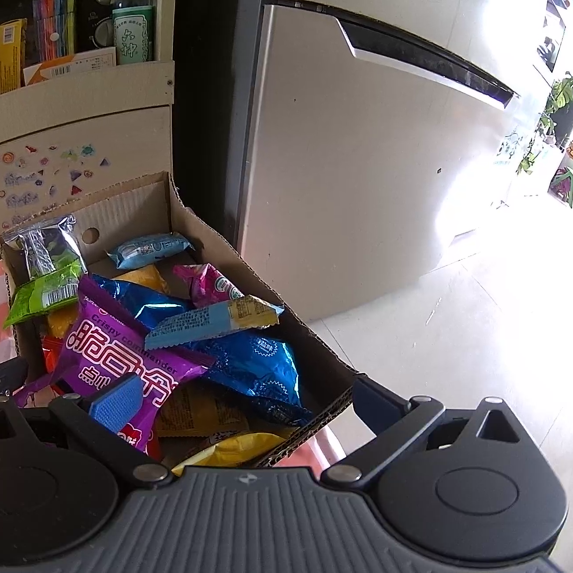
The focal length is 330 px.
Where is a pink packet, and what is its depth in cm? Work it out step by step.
Position in the image: (209, 284)
Opposite edges: (188, 293), (220, 273)
Size in pixels = √((220 - 188)² + (293 - 273)²) = 38 px
Physical size ≈ 2.8 cm
Distance = focal length × physical size / size in pixels = 330 × 2.8 / 38 = 24.3 cm
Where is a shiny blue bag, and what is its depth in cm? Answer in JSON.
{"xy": [257, 366], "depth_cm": 20.0}
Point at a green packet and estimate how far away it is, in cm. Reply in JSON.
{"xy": [41, 298], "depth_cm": 21.4}
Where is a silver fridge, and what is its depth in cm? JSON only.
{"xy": [367, 176], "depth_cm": 40.7}
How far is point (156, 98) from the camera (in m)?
0.32
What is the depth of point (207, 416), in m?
0.22
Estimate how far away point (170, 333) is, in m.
0.17
